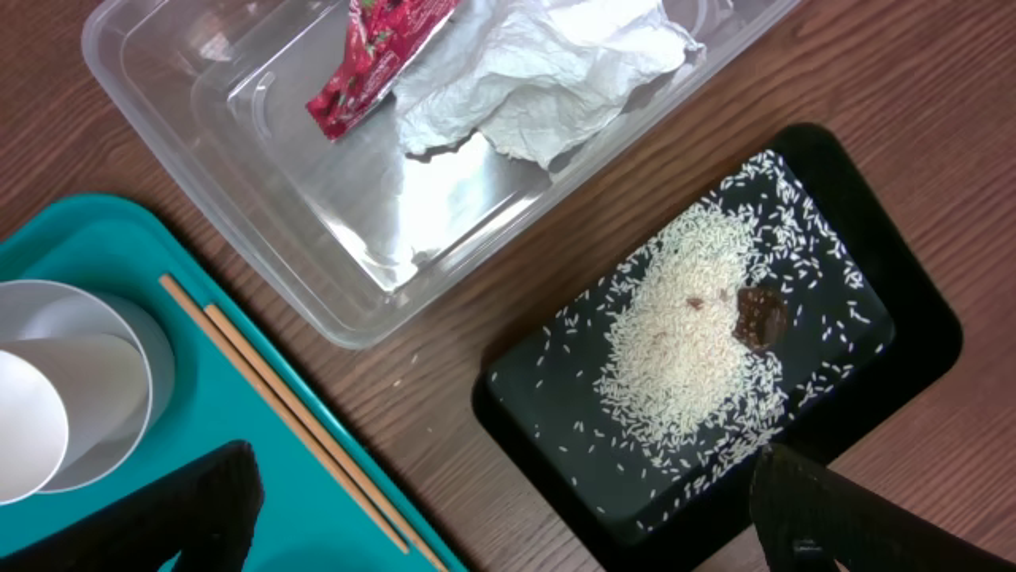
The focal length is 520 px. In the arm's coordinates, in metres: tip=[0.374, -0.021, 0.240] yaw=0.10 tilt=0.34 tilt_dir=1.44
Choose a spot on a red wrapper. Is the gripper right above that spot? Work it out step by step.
Red wrapper: at (346, 97)
Where the gripper would land: (474, 299)
Error right in the picture ~ -0.075 m
Error up in the picture ~ 0.120 m
Picture right, in the arm's axes = (cos(yaw), sin(yaw)) = (cos(0.10), sin(0.10)) = (0.995, 0.100)
Picture up, in the arm's axes = (-sin(yaw), cos(yaw)) = (-0.100, 0.995)
Move = error right * picture right + error up * picture up = -0.075 * (0.995, 0.100) + 0.120 * (-0.100, 0.995) = (-0.087, 0.112) m
New position = tip + move = (0.374, -0.021) + (-0.087, 0.112) = (0.287, 0.091) m
Distance to move = sqrt((-0.087)**2 + 0.112**2) = 0.142 m
Lined up (within 0.02 m)? 0.142 >= 0.02, so no
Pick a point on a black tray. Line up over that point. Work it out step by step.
Black tray: at (915, 324)
Where the gripper would land: (474, 299)
Error right in the picture ~ 0.299 m
Error up in the picture ~ -0.016 m
Picture right, in the arm's axes = (cos(yaw), sin(yaw)) = (cos(0.10), sin(0.10)) = (0.995, 0.100)
Picture up, in the arm's axes = (-sin(yaw), cos(yaw)) = (-0.100, 0.995)
Move = error right * picture right + error up * picture up = 0.299 * (0.995, 0.100) + (-0.016) * (-0.100, 0.995) = (0.299, 0.014) m
New position = tip + move = (0.374, -0.021) + (0.299, 0.014) = (0.673, -0.007) m
Distance to move = sqrt(0.299**2 + 0.014**2) = 0.299 m
Lined up before moving (within 0.02 m)? 0.299 >= 0.02, so no
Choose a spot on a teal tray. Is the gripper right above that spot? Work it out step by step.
Teal tray: at (97, 245)
Where the gripper would land: (474, 299)
Error right in the picture ~ -0.236 m
Error up in the picture ~ 0.034 m
Picture right, in the arm's axes = (cos(yaw), sin(yaw)) = (cos(0.10), sin(0.10)) = (0.995, 0.100)
Picture up, in the arm's axes = (-sin(yaw), cos(yaw)) = (-0.100, 0.995)
Move = error right * picture right + error up * picture up = -0.236 * (0.995, 0.100) + 0.034 * (-0.100, 0.995) = (-0.238, 0.010) m
New position = tip + move = (0.374, -0.021) + (-0.238, 0.010) = (0.136, -0.011) m
Distance to move = sqrt((-0.238)**2 + 0.010**2) = 0.238 m
Lined up (within 0.02 m)? 0.238 >= 0.02, so no
